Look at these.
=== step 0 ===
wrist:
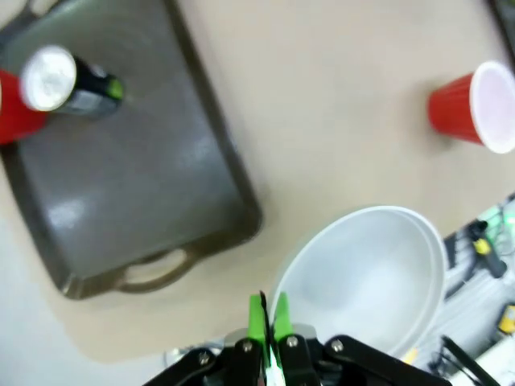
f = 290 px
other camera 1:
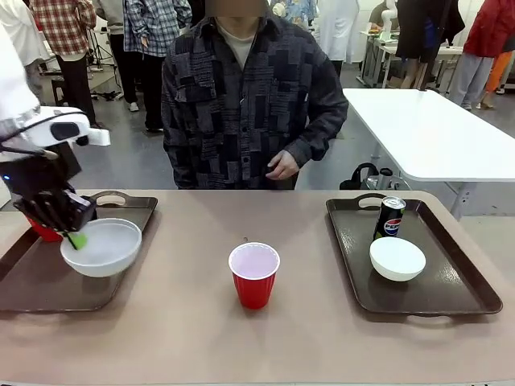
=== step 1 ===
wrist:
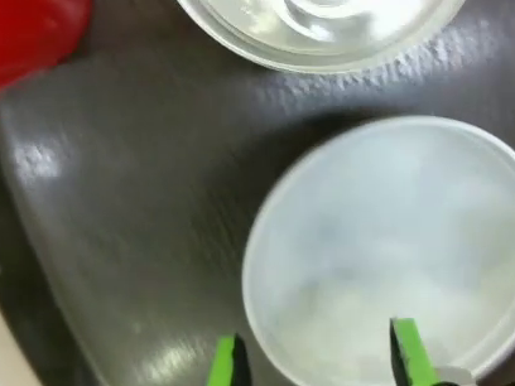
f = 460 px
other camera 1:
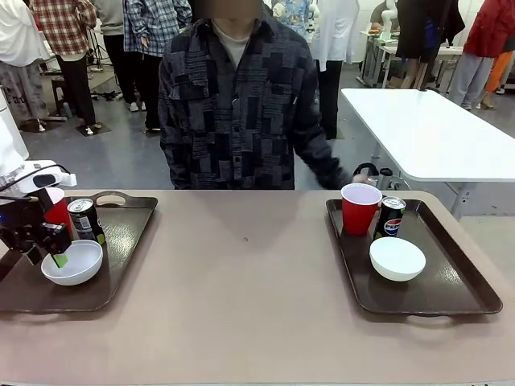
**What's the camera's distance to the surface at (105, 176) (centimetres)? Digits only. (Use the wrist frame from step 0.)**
28.6

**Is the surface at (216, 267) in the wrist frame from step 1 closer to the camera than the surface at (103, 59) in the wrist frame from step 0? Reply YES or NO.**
YES.

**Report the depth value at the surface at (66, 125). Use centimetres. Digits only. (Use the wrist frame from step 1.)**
17.7

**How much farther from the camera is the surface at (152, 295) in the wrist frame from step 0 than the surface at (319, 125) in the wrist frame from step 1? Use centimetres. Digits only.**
14.4

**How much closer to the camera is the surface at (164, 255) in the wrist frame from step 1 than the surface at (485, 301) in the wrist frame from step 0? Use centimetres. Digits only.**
37.4

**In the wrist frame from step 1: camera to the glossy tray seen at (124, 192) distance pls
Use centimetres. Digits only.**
18.6

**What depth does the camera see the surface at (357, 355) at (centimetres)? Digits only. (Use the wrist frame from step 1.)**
19.5

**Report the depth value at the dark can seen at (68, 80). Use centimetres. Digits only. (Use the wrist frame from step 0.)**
18.5

